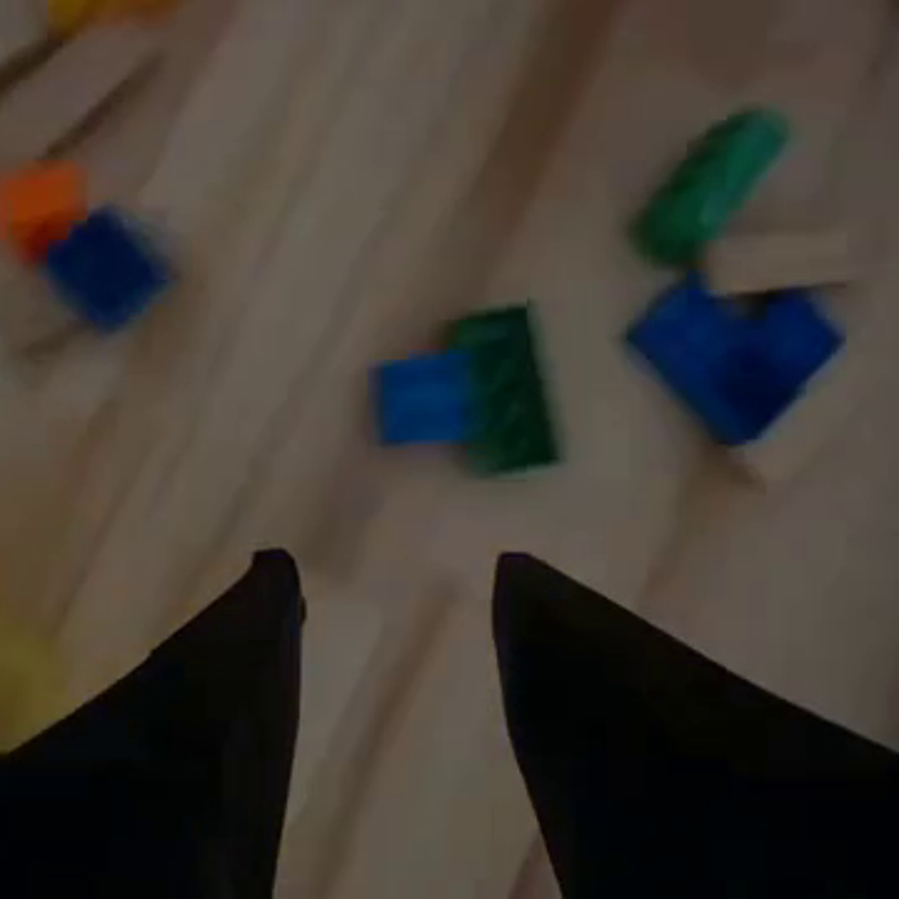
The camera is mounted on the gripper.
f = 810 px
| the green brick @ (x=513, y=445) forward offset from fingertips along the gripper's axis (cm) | 19.4 |
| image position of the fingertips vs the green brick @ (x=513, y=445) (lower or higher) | lower |
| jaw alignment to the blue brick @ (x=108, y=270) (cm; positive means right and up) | -8.9, 2.0 |
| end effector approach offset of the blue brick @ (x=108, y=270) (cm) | 18.9 |
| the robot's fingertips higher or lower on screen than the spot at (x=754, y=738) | higher |
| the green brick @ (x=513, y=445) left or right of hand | right |
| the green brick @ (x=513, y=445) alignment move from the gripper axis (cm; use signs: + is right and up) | 5.8, -4.5 |
